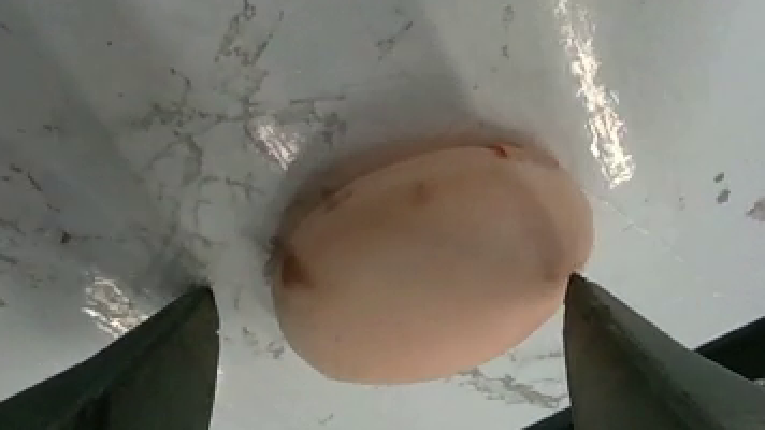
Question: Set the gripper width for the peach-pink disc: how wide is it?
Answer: 5.8 cm.

